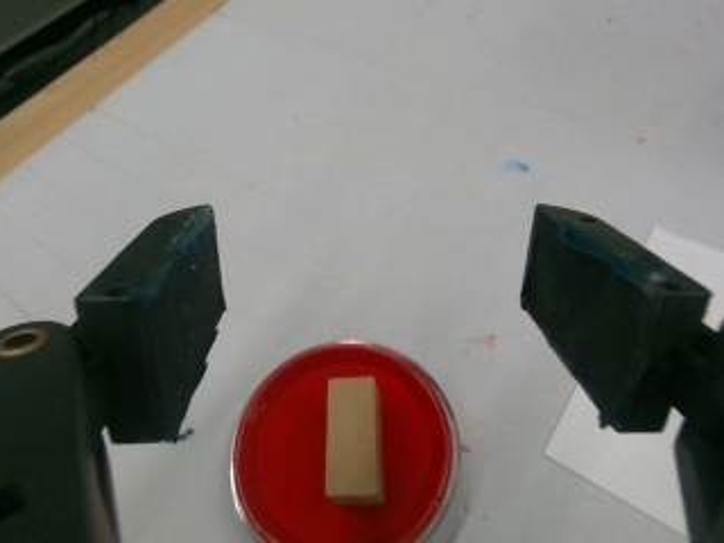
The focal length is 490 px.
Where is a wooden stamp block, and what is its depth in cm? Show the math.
Location: (354, 440)
Opposite edges: (355, 376), (355, 503)
Span in pixels = 503 - 376 = 127 px
Real span: about 3.6 cm
Depth = focal length * real span / span in pixels = 490 * 3.6 / 127 = 13.9 cm
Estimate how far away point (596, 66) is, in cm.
27.0
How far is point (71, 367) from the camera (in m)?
0.070
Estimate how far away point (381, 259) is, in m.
0.224
